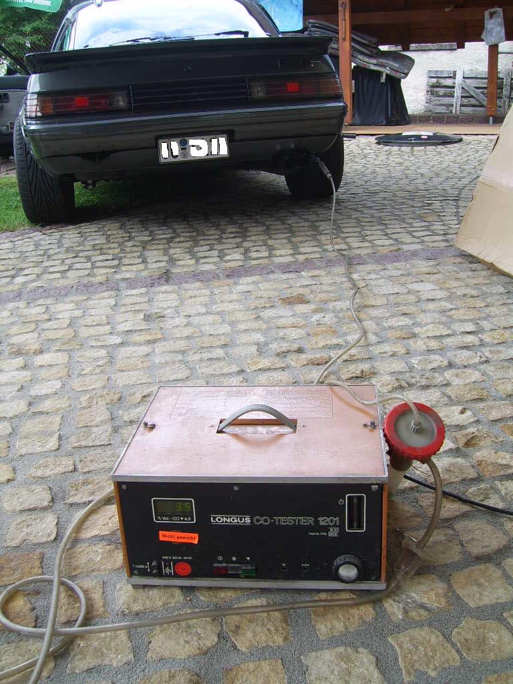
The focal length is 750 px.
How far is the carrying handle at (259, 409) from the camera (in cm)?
118.6
